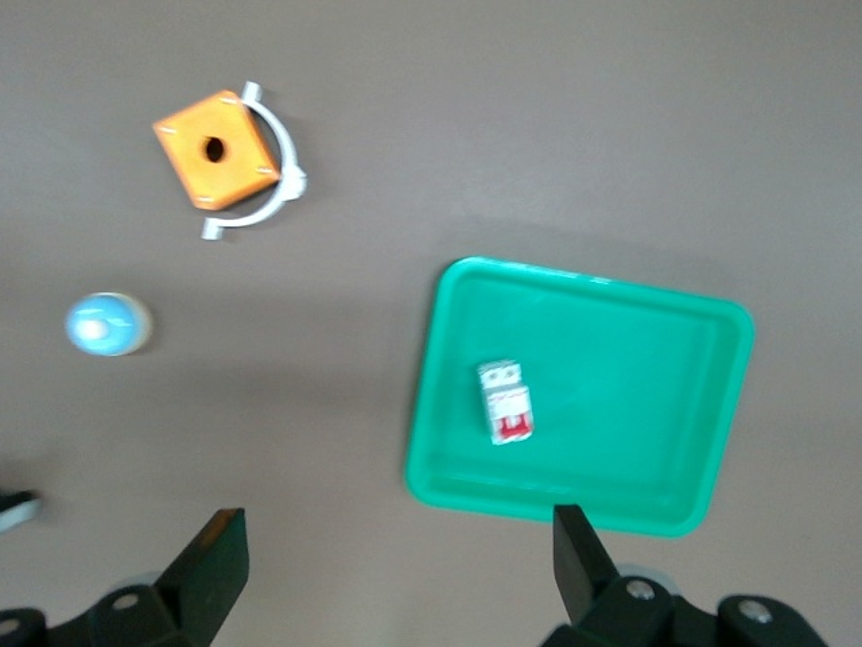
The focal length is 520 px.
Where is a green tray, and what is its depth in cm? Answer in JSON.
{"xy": [633, 370], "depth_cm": 55.3}
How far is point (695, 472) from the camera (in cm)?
55.7
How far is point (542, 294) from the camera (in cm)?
53.5
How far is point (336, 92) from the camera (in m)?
0.494
